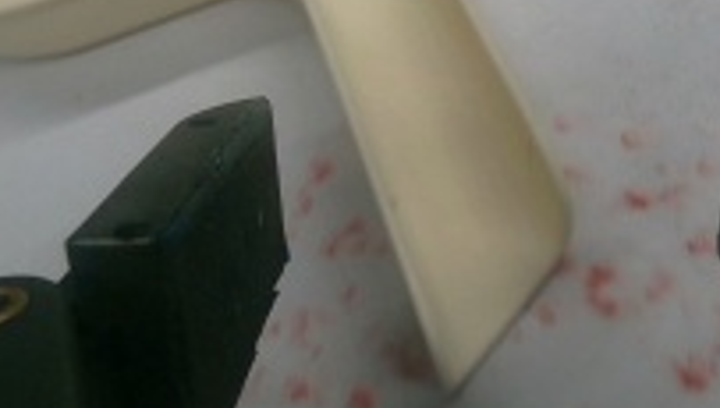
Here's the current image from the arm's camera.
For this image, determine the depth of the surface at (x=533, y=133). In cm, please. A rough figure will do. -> Somewhere near 13 cm.
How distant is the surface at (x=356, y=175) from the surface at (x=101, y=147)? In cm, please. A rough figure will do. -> About 5 cm apart.
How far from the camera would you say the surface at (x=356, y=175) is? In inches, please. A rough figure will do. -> Its depth is about 5 in.
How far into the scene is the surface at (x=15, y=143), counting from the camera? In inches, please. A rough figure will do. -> Close to 6 in.
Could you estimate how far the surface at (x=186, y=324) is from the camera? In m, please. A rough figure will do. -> Around 0.08 m.
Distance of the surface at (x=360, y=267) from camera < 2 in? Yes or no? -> No.
